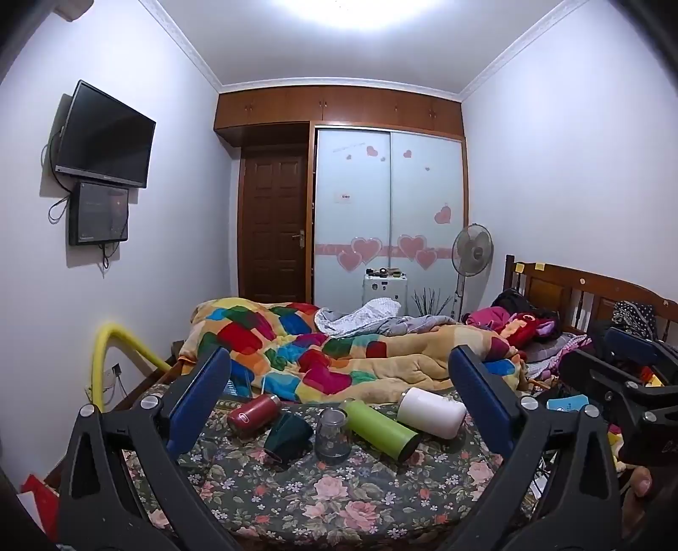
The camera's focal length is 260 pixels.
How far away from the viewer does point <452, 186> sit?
90.8 inches
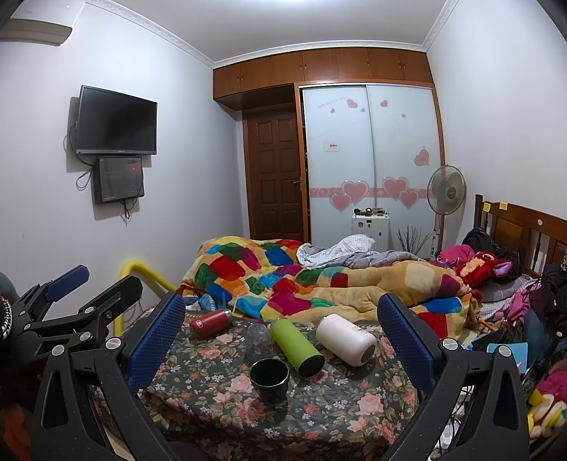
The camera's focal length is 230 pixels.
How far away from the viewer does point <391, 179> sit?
83.8 inches
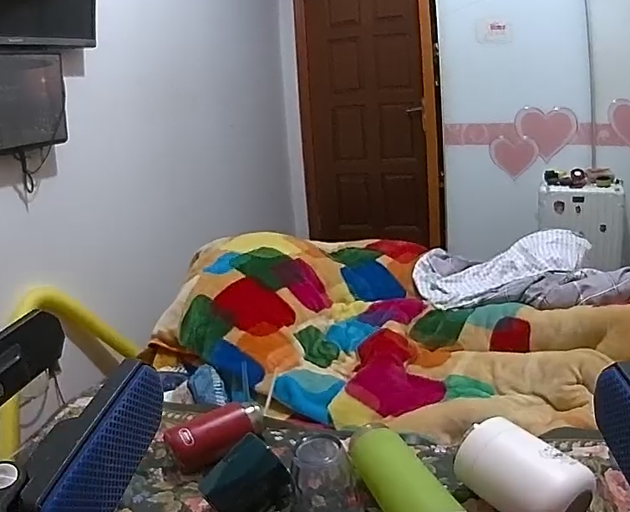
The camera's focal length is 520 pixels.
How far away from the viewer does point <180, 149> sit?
86.9 inches
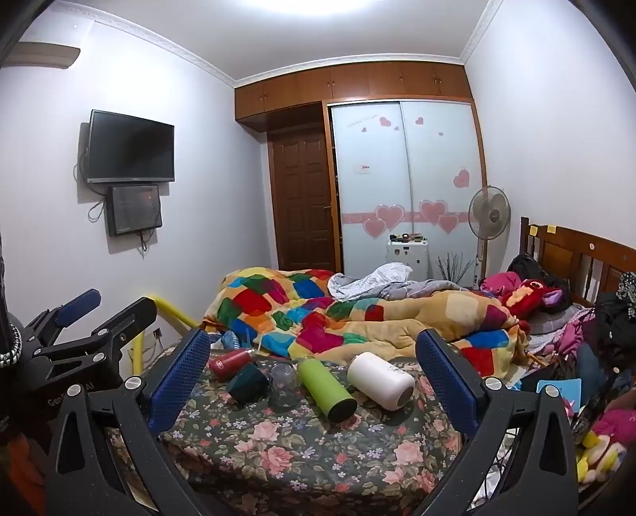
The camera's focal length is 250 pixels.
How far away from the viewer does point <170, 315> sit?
60.4 inches
